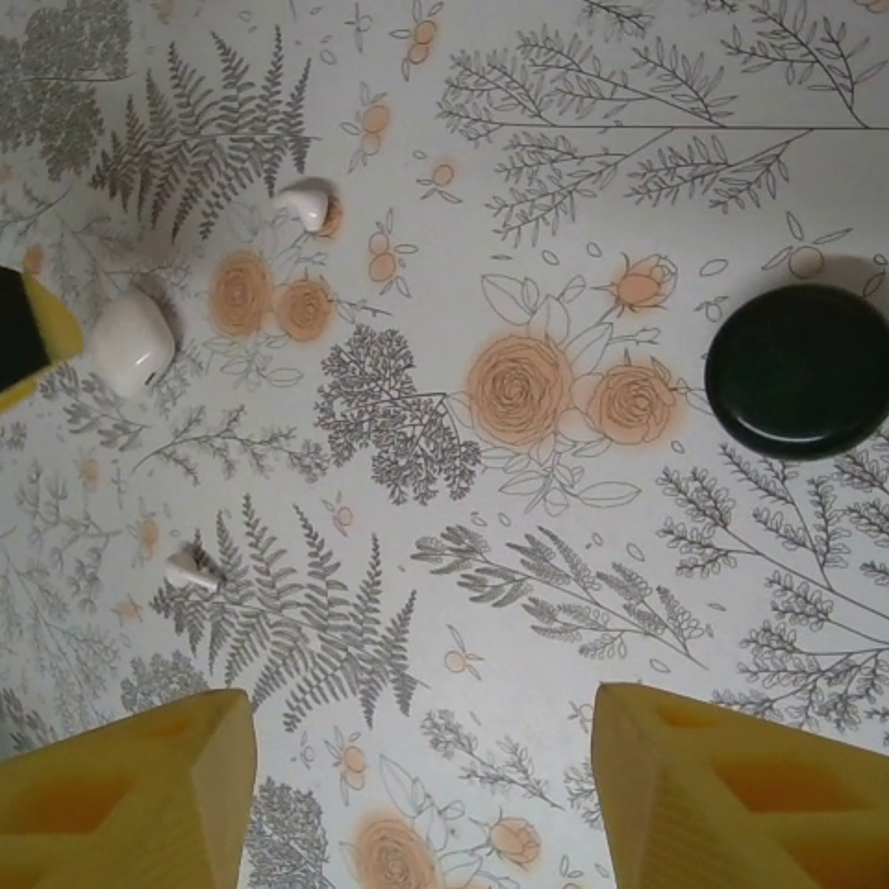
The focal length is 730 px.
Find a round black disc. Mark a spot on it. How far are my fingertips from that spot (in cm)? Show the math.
Where the fingertips would meet: pixel (423, 719), depth ≈ 9.3 cm
Round black disc: pixel (802, 373), depth ≈ 19.4 cm
Forward = object depth − fingertip depth = 19.4 − 9.3 = 10.1 cm
Right of the fingertips ≈ 10.4 cm
Down from the fingertips ≈ -5.5 cm
Total distance = √(forward² + right² + down²) = √(10.1² + 10.4² + (-5.5)²) = 15.5 cm
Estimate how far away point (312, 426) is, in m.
0.310
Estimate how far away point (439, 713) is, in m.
0.275
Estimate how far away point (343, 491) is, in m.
0.300
